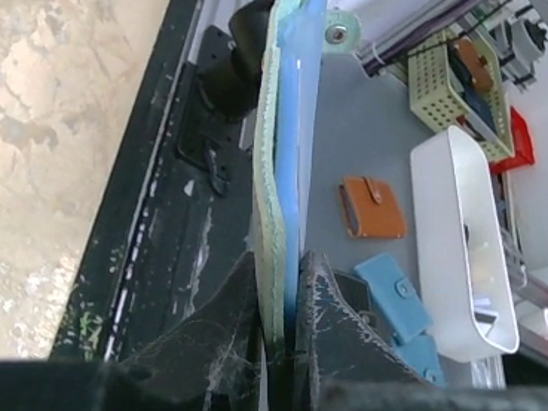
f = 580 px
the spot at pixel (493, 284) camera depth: 786 mm
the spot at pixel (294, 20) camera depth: 130 mm
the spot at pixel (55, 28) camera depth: 544 mm
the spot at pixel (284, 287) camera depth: 105 mm
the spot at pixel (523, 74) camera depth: 1420 mm
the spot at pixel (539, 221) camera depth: 2947 mm
